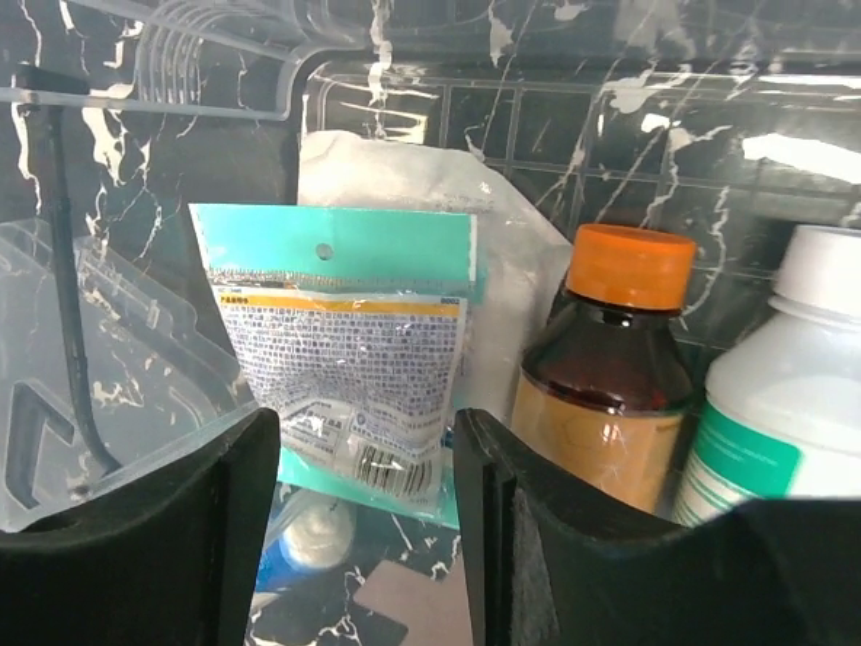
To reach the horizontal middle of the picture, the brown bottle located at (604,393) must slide left.
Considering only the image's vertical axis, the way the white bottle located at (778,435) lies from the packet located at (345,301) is down.
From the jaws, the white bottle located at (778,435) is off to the right as seen in the photo.
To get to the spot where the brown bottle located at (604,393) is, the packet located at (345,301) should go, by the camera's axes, 6 cm to the right, 2 cm down and 2 cm back.
